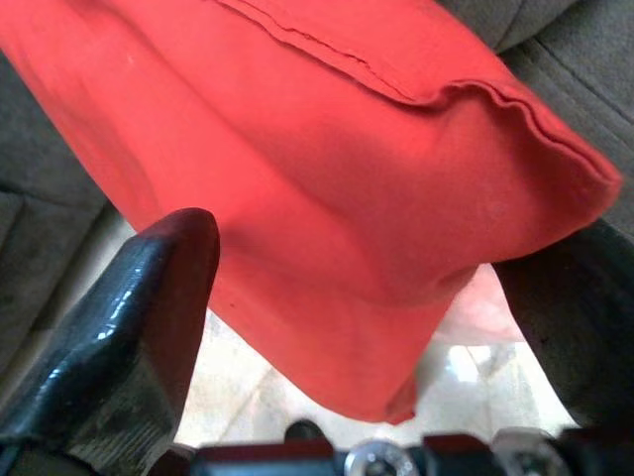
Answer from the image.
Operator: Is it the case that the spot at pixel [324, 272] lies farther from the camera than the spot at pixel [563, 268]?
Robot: yes
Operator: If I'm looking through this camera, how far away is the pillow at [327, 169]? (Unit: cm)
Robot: 8.1 cm
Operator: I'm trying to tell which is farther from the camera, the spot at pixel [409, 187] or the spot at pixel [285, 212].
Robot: the spot at pixel [285, 212]
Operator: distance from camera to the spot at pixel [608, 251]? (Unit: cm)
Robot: 6.1 cm
